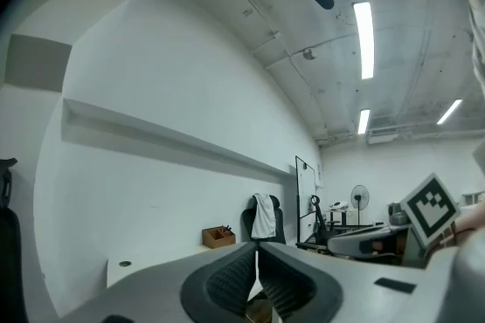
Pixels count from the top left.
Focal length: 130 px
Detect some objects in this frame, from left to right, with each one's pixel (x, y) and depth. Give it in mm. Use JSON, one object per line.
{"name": "brown wooden box", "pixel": [216, 237], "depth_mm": 951}
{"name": "black office chair", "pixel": [249, 215], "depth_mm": 1306}
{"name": "white towel", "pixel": [264, 226], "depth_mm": 1249}
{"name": "whiteboard", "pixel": [306, 174], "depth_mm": 2302}
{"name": "black office chair", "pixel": [322, 234], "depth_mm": 2068}
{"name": "standing fan", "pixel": [359, 196], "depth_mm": 3674}

